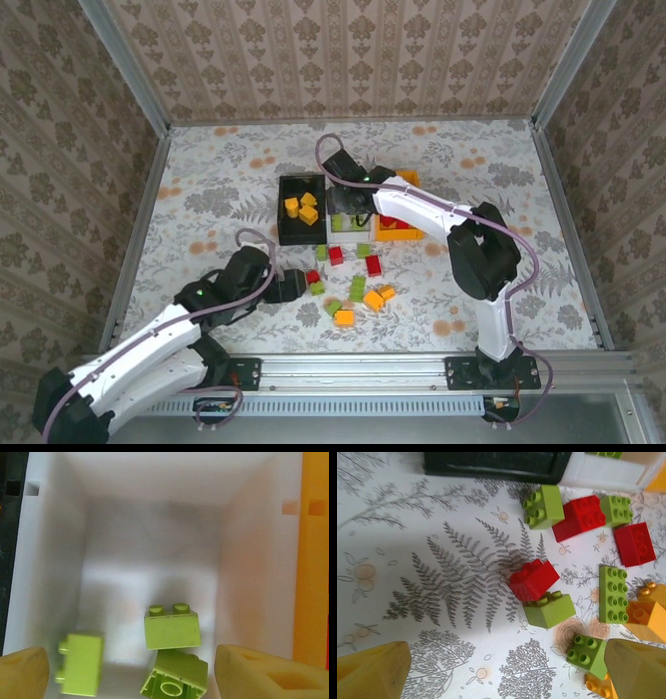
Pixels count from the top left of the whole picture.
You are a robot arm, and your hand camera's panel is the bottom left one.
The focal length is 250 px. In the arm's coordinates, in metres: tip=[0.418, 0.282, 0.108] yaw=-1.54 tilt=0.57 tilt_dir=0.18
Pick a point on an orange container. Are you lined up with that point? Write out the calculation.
Orange container: at (314, 536)
Spot straight below the gripper: (142, 626)
Gap right in the picture ≈ 0.074 m
Gap up in the picture ≈ 0.046 m
Picture right, in the arm's axes = (cos(yaw), sin(yaw)) = (cos(-1.54), sin(-1.54)) = (0.031, -1.000)
Picture up, in the arm's axes = (-sin(yaw), cos(yaw)) = (1.000, 0.031)
Move = gap right × picture right + gap up × picture up = 0.074 × (0.031, -1.000) + 0.046 × (1.000, 0.031) = (0.048, -0.073) m
Goal = tip + move = (0.418, 0.282) + (0.048, -0.073) = (0.466, 0.209) m
Distance to move = √(0.048² + (-0.073)²) = 0.087 m
Lined up (within 0.02 m)? 0.087 ≥ 0.02, so no
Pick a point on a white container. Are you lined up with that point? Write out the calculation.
White container: at (165, 484)
Spot straight below the gripper: (142, 626)
Gap right in the picture ≈ 0.019 m
Gap up in the picture ≈ 0.092 m
Picture right, in the arm's axes = (cos(yaw), sin(yaw)) = (cos(-1.54), sin(-1.54)) = (0.031, -1.000)
Picture up, in the arm's axes = (-sin(yaw), cos(yaw)) = (1.000, 0.031)
Move = gap right × picture right + gap up × picture up = 0.019 × (0.031, -1.000) + 0.092 × (1.000, 0.031) = (0.093, -0.016) m
Goal = tip + move = (0.418, 0.282) + (0.093, -0.016) = (0.511, 0.266) m
Distance to move = √(0.093² + (-0.016)²) = 0.094 m
Lined up (within 0.02 m)? 0.094 ≥ 0.02, so no
